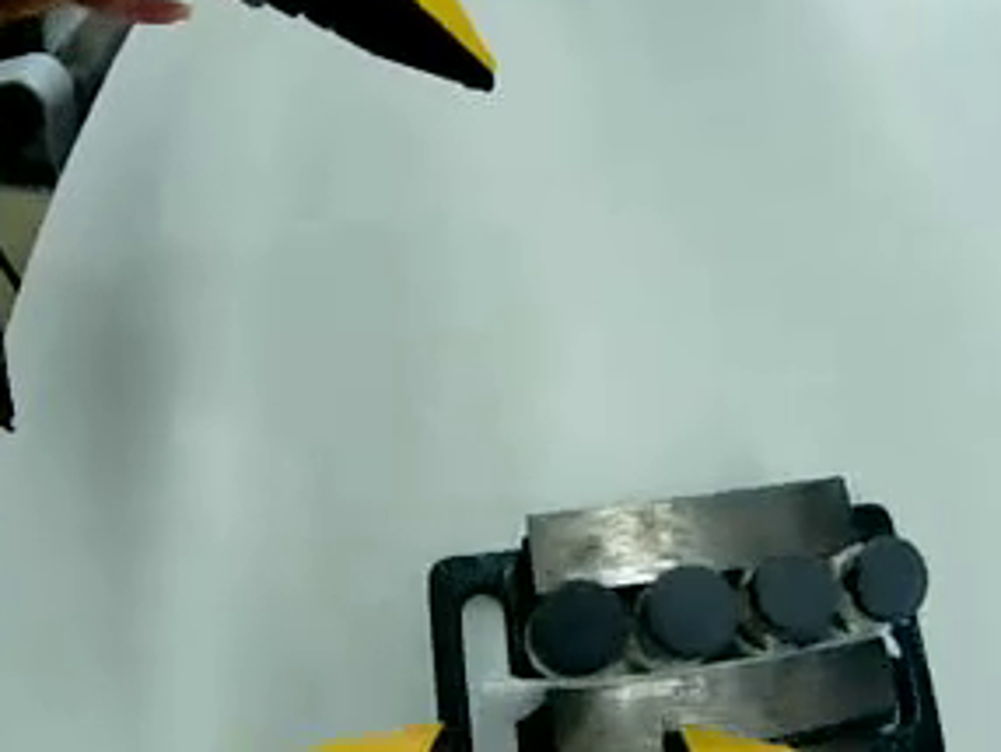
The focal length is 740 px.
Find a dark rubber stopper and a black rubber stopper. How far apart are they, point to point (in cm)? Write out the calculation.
Dark rubber stopper: at (796, 592), depth ≈ 13.8 cm
Black rubber stopper: at (579, 631), depth ≈ 13.6 cm
Offset across the image ≈ 4.4 cm
Depth offset = 13.8 - 13.6 = 0.2 cm
Distance = √(offset across the image² + depth offset²) = √(4.4² + 0.2²) = 4.4 cm
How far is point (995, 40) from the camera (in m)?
0.349
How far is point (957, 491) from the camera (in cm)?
21.4
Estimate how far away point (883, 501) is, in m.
0.214
